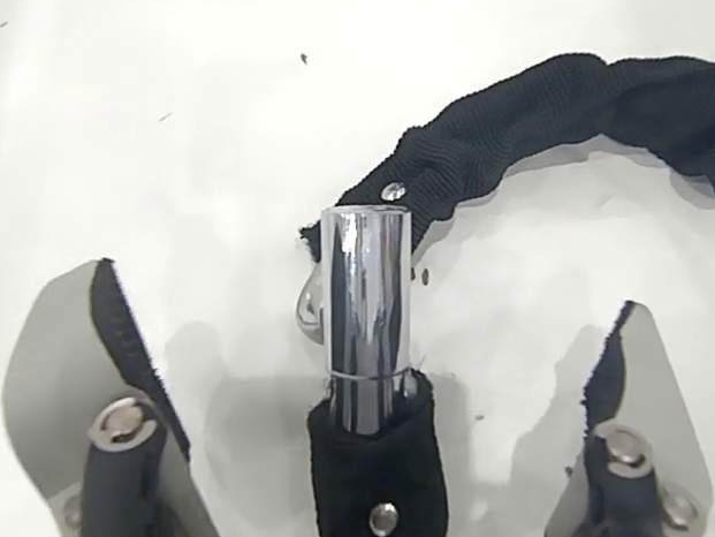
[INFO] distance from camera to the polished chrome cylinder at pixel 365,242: 11.0 centimetres
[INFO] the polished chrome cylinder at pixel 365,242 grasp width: 1.8 centimetres
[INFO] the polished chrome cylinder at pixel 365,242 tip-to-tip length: 4.6 centimetres
